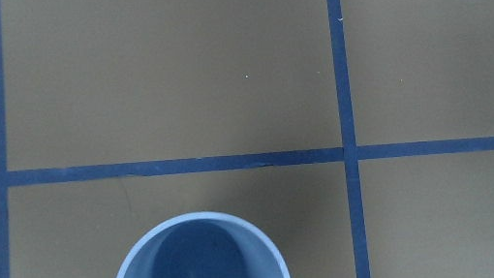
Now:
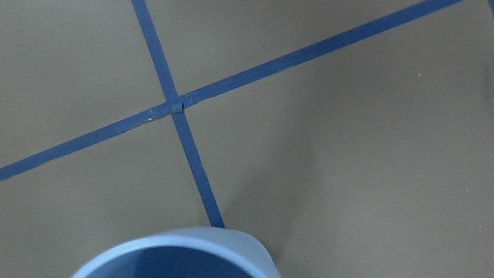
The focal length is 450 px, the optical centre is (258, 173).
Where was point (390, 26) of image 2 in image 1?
out of view
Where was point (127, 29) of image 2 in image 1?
out of view
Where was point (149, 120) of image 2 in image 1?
out of view
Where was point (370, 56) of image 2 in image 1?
out of view
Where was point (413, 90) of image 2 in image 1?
out of view
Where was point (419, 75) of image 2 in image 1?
out of view
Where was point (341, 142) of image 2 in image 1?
out of view
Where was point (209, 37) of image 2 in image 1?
out of view
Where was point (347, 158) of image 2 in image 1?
out of view
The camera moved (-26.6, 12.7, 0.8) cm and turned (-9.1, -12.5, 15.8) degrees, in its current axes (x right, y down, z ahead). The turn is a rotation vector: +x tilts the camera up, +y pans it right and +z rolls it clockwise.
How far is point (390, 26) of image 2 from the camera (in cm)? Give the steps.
In image 1: out of view, so can't triangulate
Estimated depth ~ 32.4 cm
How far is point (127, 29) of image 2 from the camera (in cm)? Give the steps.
In image 1: out of view, so can't triangulate
Estimated depth ~ 34.1 cm
